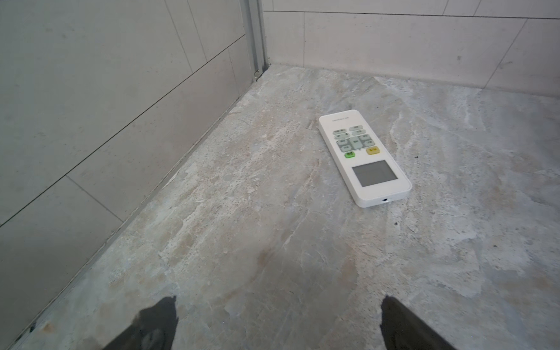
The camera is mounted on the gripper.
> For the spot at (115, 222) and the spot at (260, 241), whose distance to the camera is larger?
spot at (115, 222)
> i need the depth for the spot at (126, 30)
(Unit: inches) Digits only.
9.4
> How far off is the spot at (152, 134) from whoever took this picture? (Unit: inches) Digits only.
11.2
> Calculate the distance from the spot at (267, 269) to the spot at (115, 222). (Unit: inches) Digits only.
8.4
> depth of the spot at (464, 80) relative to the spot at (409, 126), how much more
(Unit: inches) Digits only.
2.9
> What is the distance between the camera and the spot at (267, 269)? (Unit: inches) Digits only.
7.4
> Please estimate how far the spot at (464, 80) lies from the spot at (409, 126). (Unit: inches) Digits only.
6.9
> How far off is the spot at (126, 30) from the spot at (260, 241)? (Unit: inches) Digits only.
10.2
